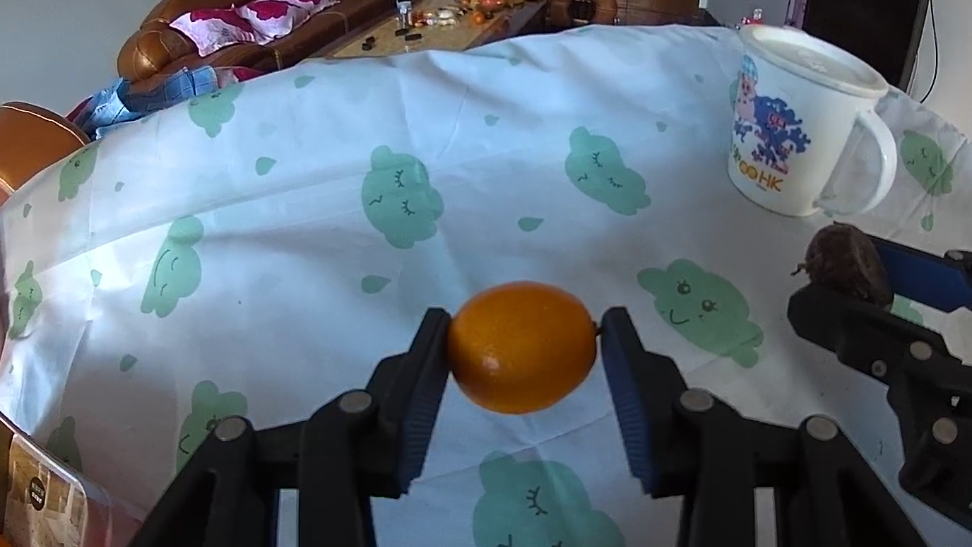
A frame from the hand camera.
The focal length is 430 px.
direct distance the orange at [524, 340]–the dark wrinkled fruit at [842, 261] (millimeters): 98
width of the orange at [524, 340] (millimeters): 38
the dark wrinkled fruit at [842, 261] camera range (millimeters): 105
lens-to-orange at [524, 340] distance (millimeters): 100
